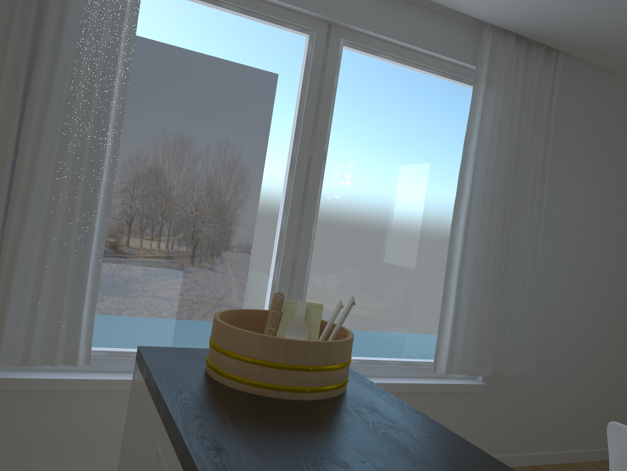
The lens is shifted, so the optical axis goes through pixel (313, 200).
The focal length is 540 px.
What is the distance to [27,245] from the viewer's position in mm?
2208

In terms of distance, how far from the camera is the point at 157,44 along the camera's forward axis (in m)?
2.61

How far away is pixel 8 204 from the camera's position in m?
2.24

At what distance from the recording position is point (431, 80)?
330 centimetres

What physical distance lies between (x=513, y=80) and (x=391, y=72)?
802 millimetres

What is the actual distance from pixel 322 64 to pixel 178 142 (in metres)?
0.92

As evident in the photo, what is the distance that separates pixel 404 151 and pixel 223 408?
2.33m

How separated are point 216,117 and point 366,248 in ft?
3.69

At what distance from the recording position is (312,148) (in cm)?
296

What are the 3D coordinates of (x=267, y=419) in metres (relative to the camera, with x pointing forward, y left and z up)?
(1.11, 0.09, -0.45)

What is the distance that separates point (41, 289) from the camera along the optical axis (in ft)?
7.31

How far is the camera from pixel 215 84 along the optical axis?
8.98 feet

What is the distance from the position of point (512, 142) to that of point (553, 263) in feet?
3.00

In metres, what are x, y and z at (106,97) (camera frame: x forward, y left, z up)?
(2.39, 0.91, 0.46)

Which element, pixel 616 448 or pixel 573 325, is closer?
pixel 616 448

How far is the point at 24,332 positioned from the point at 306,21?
6.58ft

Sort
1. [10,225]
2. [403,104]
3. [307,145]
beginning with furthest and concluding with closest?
[403,104] → [307,145] → [10,225]

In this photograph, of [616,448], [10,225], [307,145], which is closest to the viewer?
[616,448]

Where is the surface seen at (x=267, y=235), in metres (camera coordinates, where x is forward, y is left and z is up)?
(2.87, 0.25, -0.18)

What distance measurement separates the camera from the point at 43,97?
2.25 meters

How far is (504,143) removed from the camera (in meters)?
3.33

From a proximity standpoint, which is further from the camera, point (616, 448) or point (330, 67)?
point (330, 67)
